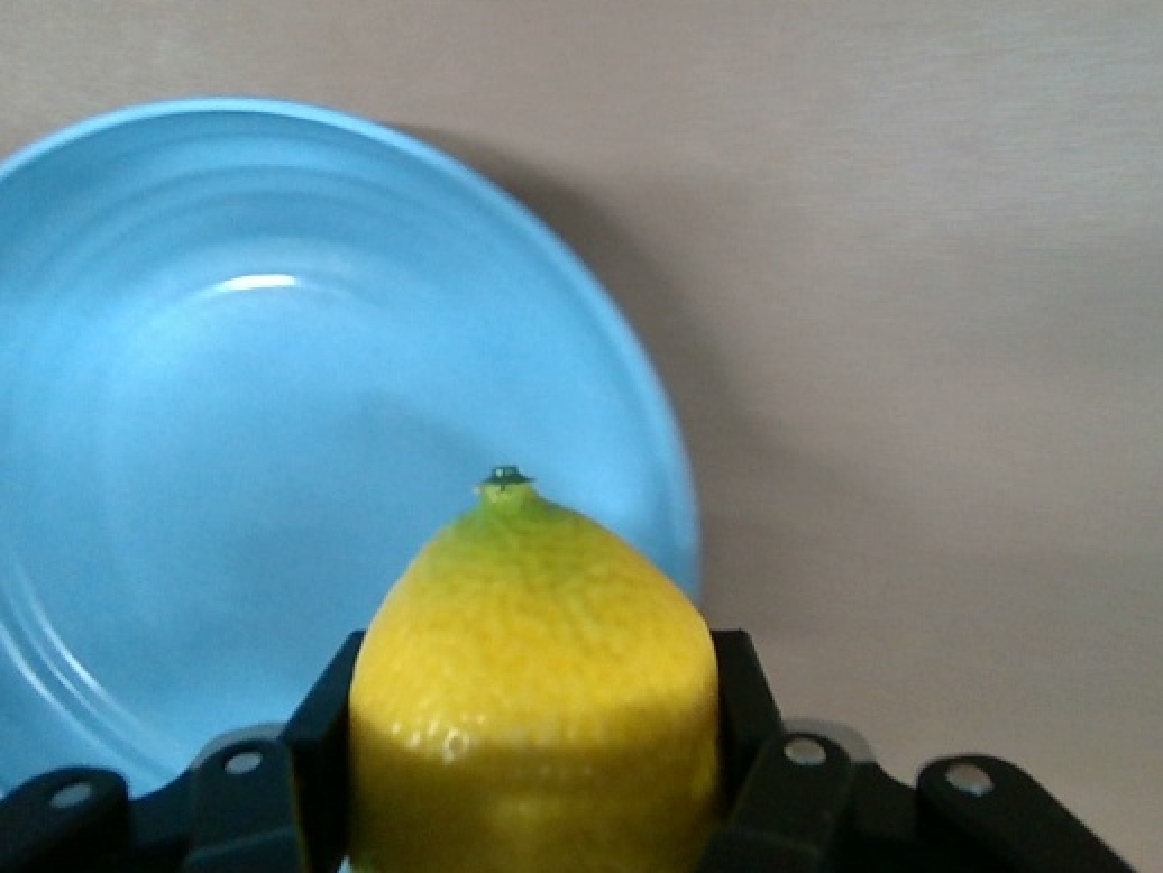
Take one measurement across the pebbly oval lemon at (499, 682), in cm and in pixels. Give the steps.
Physical span: about 5.2 cm
Edge pixels: (353, 682), (717, 682)
Apparent span = 717 - 353 = 364 px
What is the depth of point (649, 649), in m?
0.120
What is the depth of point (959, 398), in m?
0.202
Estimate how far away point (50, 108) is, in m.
0.208
